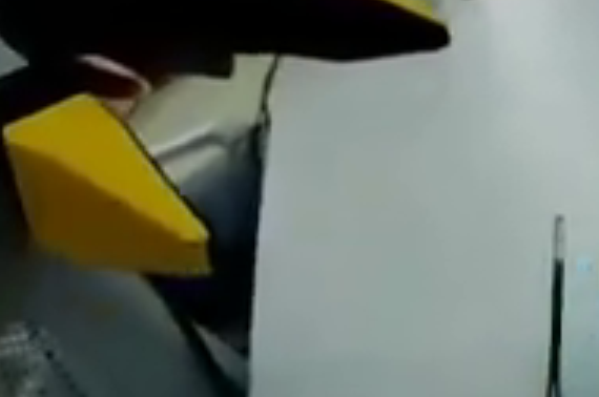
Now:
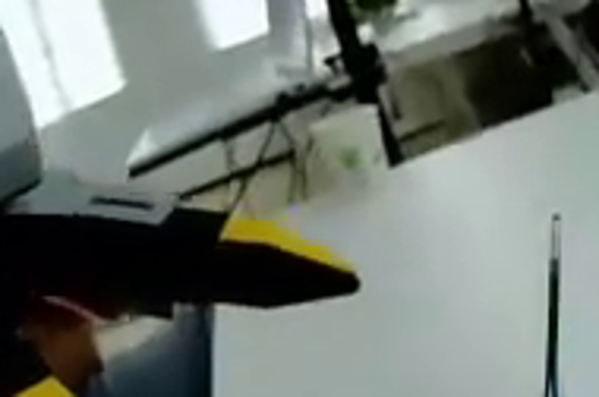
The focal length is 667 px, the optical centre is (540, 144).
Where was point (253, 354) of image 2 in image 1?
[308, 162]
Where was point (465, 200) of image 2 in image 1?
[539, 28]
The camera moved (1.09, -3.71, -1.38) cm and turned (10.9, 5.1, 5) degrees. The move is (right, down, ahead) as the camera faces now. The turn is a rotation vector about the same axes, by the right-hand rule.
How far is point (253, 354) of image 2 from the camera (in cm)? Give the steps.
Match in image 1: (308, 162)
Lens distortion: too large to triangulate
Estimated depth ≈ 39.2 cm
